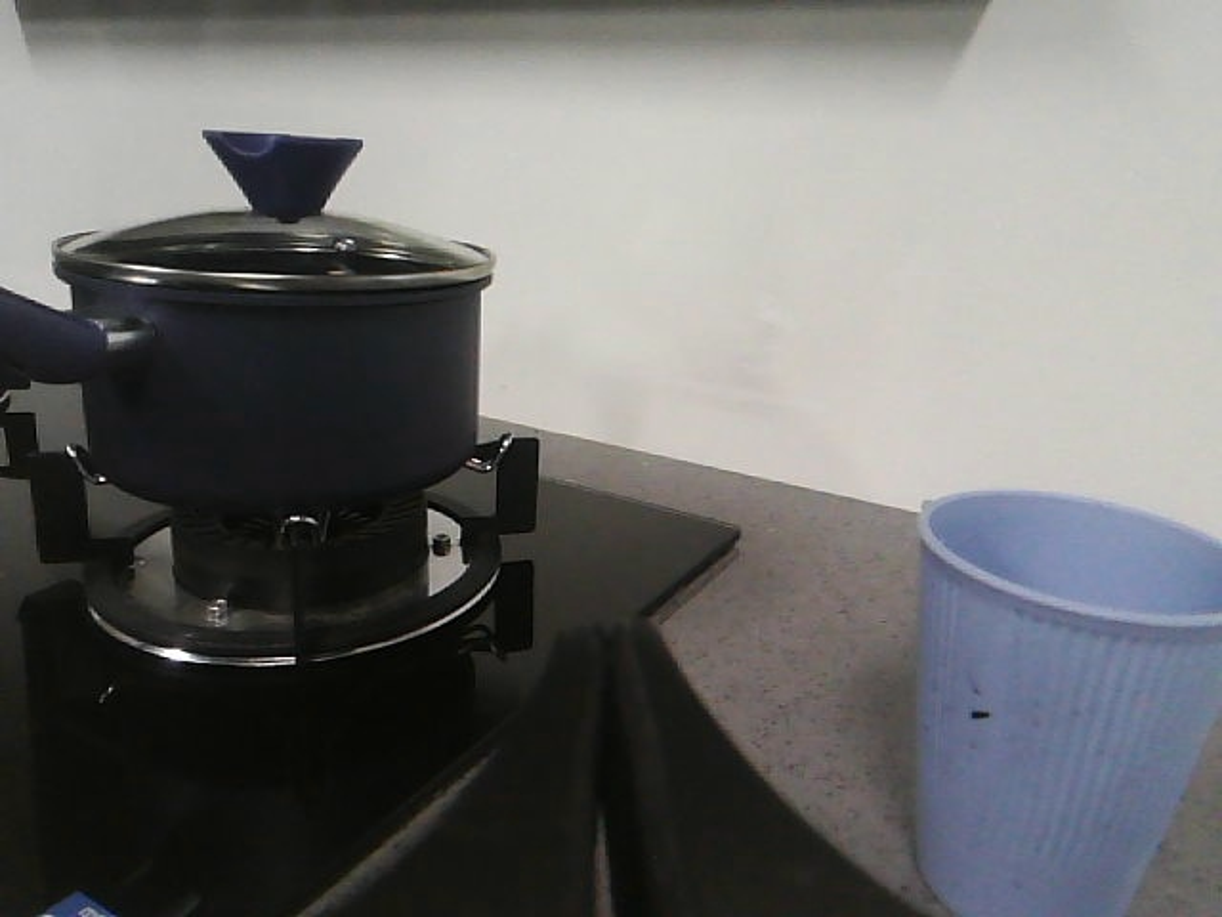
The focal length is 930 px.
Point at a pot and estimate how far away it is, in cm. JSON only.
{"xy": [273, 354], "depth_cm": 32.5}
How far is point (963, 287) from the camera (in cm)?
52.5
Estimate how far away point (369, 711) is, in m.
0.334
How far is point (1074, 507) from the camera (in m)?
0.279
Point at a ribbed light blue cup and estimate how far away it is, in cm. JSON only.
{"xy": [1072, 610], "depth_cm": 21.0}
